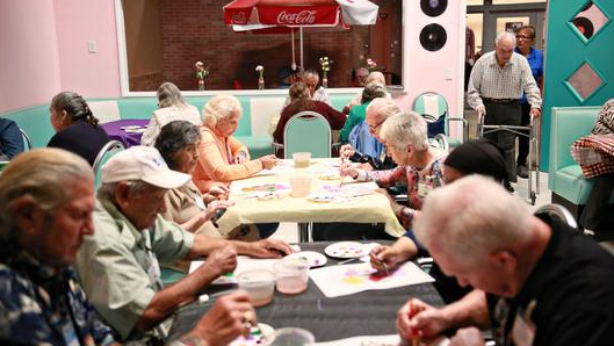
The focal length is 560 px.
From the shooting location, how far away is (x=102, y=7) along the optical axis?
283 inches

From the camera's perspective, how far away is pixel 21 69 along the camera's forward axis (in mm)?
6083

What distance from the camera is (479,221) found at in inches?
43.1

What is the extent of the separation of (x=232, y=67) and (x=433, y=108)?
5.75 meters

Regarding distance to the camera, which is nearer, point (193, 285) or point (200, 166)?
point (193, 285)

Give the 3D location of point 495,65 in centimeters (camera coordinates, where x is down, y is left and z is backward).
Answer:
(-120, -210, -621)

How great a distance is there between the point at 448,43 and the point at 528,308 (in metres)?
6.61

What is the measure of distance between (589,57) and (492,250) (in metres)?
6.26

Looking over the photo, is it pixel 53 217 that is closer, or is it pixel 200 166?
pixel 53 217

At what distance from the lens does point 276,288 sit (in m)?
1.76

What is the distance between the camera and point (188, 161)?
103 inches

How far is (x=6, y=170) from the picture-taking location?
112cm

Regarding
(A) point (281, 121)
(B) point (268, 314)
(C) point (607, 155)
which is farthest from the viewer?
(A) point (281, 121)

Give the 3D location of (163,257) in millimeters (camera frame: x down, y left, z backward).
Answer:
(317, 541, -2125)

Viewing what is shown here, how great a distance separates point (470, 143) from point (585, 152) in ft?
9.52

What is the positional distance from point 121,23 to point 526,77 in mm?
5014

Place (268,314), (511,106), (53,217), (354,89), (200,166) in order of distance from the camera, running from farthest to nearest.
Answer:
(354,89)
(511,106)
(200,166)
(268,314)
(53,217)

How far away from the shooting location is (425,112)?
7.01m

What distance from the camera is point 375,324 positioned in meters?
1.51

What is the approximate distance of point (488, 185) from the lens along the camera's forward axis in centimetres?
115

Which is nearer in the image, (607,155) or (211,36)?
(607,155)

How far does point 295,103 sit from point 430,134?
4.61 feet

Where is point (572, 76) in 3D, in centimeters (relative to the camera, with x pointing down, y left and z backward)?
(-115, -315, -657)
